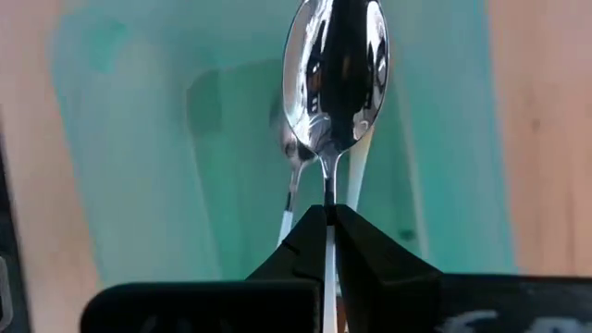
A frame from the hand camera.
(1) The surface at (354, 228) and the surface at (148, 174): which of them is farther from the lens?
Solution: The surface at (148, 174).
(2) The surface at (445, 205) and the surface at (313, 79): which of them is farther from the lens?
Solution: The surface at (445, 205).
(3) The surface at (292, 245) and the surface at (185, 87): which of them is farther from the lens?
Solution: The surface at (185, 87).
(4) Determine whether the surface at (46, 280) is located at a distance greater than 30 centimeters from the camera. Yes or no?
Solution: No.
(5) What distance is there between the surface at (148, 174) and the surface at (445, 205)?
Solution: 15.2 centimeters.
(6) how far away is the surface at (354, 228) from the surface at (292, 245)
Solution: 2.0 centimeters.
